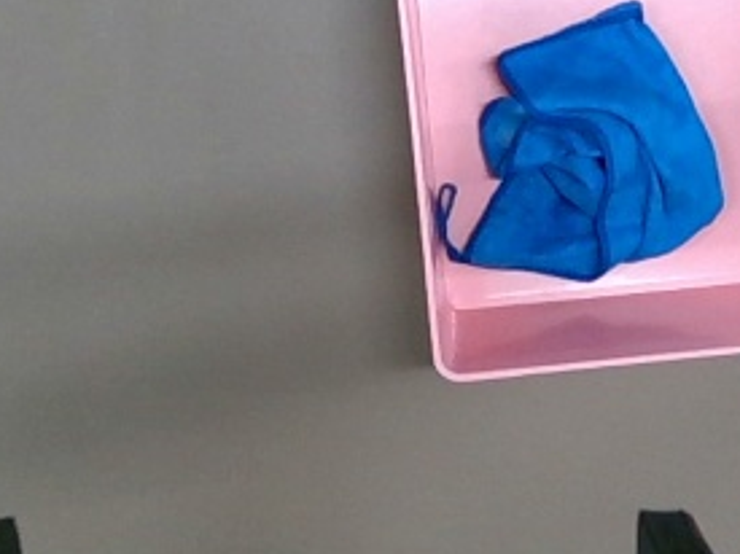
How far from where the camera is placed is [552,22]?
0.617m

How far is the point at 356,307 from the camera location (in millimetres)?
669

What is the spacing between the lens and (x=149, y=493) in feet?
2.320

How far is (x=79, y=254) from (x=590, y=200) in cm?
32.1

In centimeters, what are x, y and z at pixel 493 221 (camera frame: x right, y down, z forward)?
(7.6, -3.5, 63.8)

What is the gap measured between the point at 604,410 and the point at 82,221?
0.353m

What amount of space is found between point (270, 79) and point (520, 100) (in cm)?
15.3

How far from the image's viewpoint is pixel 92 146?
2.130ft

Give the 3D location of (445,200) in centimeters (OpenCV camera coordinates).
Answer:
(4.7, -4.8, 64.6)

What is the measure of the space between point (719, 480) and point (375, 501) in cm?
22.4

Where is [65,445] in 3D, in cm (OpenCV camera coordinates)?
(-19.8, 10.8, 70.1)

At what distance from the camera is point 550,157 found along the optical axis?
0.611 m

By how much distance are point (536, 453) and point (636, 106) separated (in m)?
0.235

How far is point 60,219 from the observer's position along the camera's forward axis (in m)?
0.662

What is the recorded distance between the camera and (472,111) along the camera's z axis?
63.3cm

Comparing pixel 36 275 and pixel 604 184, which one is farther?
pixel 36 275

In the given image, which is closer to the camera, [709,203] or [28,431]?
[709,203]

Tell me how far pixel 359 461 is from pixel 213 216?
185mm

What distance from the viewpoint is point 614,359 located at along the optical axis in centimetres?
57.4

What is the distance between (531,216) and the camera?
631 mm

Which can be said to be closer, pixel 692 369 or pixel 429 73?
pixel 429 73
